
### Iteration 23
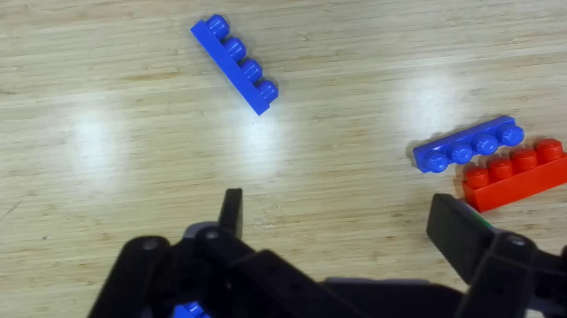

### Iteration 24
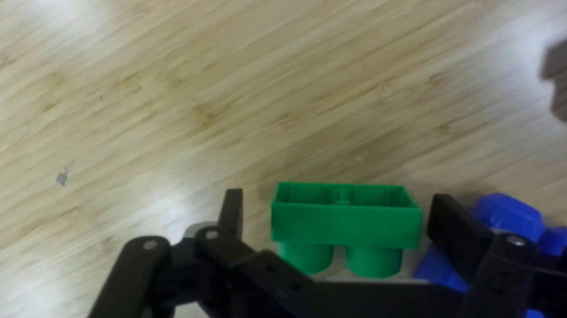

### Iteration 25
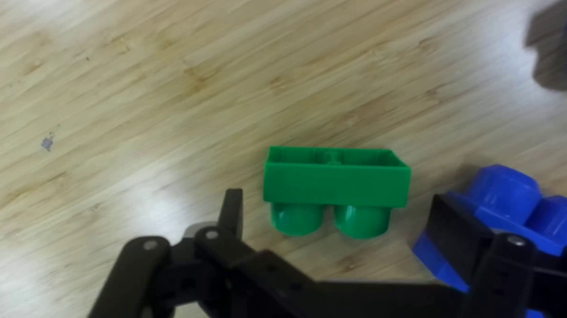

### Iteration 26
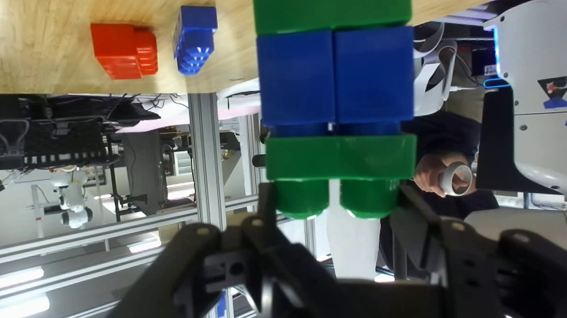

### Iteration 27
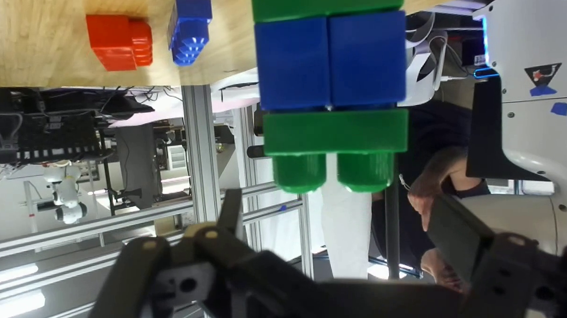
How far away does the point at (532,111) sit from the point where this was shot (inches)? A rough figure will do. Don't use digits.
nineteen inches

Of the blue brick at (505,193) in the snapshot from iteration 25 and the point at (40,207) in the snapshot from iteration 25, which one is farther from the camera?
the point at (40,207) in the snapshot from iteration 25

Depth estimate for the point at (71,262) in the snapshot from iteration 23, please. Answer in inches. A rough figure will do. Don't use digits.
twenty inches

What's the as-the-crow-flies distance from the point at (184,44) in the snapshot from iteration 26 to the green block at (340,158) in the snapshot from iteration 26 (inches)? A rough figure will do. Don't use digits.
nine inches

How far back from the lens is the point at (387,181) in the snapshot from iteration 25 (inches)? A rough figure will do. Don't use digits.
five inches

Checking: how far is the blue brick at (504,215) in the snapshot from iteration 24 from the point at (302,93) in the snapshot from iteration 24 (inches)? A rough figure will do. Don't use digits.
four inches

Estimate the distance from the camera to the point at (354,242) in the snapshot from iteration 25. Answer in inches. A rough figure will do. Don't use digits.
seven inches

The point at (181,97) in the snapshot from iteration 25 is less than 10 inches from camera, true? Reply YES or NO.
YES

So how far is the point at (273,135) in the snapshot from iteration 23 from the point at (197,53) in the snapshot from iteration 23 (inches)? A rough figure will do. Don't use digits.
six inches

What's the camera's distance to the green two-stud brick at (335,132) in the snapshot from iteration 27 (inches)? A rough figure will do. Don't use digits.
six inches

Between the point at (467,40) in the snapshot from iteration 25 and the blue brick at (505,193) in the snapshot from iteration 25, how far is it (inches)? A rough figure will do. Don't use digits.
three inches

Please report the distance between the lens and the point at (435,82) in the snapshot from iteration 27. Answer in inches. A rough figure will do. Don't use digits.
thirty-one inches

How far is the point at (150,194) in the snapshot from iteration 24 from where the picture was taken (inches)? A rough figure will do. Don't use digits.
seven inches

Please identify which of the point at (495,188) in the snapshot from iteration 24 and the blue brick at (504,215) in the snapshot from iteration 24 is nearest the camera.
the blue brick at (504,215) in the snapshot from iteration 24

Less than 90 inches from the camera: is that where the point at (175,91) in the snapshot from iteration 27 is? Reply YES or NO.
YES

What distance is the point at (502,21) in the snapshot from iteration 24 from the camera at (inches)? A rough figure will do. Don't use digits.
six inches

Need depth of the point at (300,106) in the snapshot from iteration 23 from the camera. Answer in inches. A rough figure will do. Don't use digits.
eighteen inches

